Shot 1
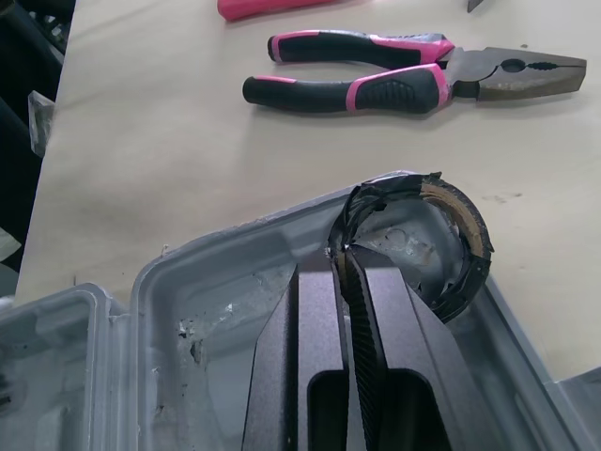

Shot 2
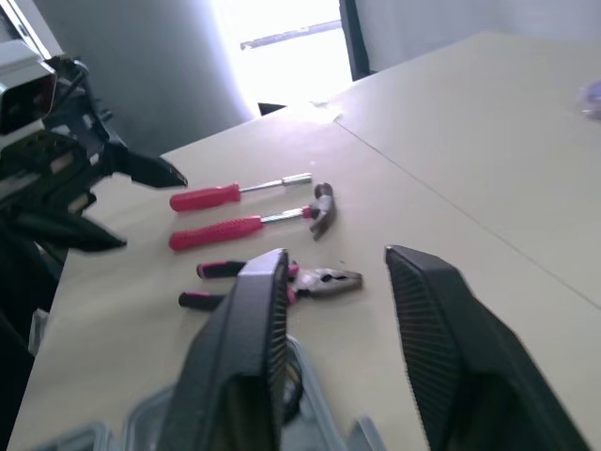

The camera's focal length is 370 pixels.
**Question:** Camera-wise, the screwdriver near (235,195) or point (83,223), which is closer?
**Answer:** point (83,223)

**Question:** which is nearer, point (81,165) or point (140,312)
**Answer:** point (81,165)

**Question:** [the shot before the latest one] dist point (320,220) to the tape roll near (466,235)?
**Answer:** 1.9 inches

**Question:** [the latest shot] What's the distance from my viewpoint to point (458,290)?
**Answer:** 2.8 inches

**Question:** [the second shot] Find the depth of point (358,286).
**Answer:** 11.4 inches

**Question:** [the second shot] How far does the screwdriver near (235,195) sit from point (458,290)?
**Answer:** 15.1 inches

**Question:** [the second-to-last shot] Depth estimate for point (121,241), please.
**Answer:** 6.9 inches

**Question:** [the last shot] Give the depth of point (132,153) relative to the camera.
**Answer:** 11.2 inches

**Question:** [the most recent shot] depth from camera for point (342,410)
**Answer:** 8.2 inches

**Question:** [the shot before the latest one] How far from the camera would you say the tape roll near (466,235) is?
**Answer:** 4.1 inches

